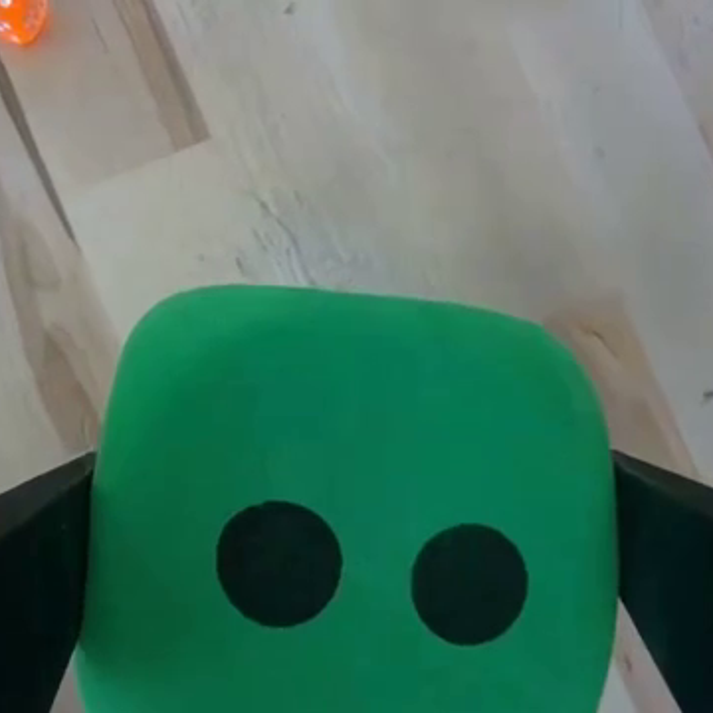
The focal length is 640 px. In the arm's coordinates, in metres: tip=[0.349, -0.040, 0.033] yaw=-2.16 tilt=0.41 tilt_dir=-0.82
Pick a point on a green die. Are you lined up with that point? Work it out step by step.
Green die: at (349, 504)
Going straight down, the gripper lands at: (355, 473)
Gap right in the picture ≈ -0.004 m
Gap up in the picture ≈ -0.003 m
Picture right, in the arm's axes = (cos(yaw), sin(yaw)) = (cos(-2.16), sin(-2.16)) = (-0.556, -0.831)
Picture up, in the arm's axes = (-sin(yaw), cos(yaw)) = (0.831, -0.556)
Move = gap right × picture right + gap up × picture up = -0.004 × (-0.556, -0.831) + (-0.003) × (0.831, -0.556) = (0.000, 0.005) m
Goal = tip + move = (0.349, -0.040) + (0.000, 0.005) = (0.349, -0.035) m
Length of the move = √(0.000² + 0.005²) = 0.005 m
Lined up (within 0.02 m)? 0.005 < 0.02, so yes
